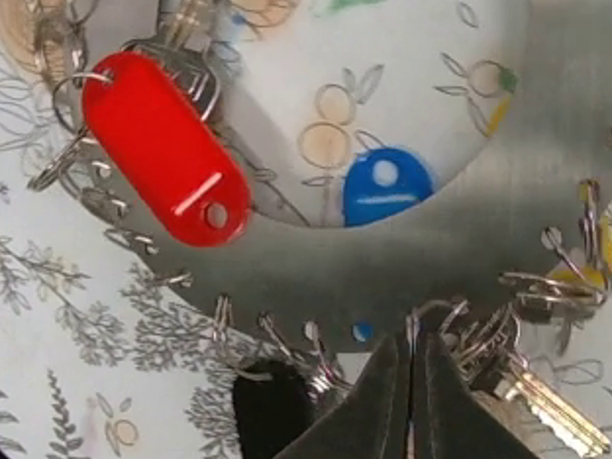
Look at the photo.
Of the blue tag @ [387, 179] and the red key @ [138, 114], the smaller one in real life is the blue tag.
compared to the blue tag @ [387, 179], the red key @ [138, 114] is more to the left in this shot.
